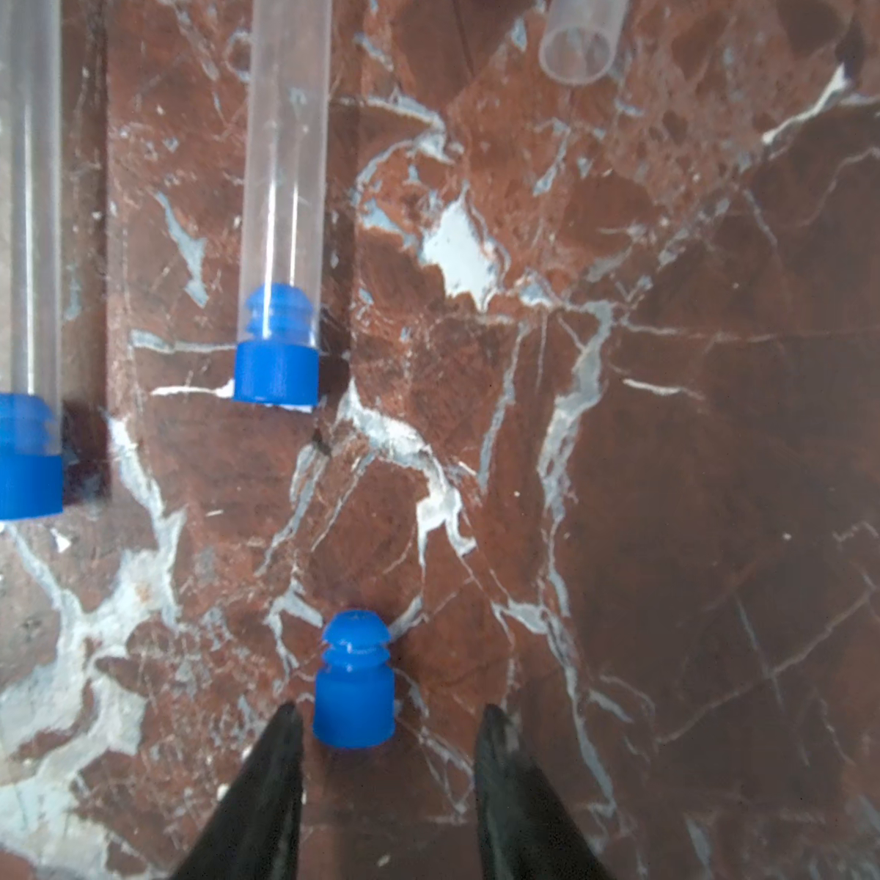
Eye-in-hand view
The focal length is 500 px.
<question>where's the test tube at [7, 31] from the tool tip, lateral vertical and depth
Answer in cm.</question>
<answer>The gripper-frame move from the fingertips to the test tube at [7, 31] is 7.2 centimetres to the left, 11.1 centimetres up and 5.2 centimetres forward.</answer>
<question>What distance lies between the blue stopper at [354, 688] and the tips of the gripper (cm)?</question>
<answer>Measured at the fingertips, my distance to the blue stopper at [354, 688] is 1.0 centimetres.</answer>
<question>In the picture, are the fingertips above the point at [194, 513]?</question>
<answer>No.</answer>
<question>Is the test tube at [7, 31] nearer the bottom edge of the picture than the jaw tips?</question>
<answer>No.</answer>
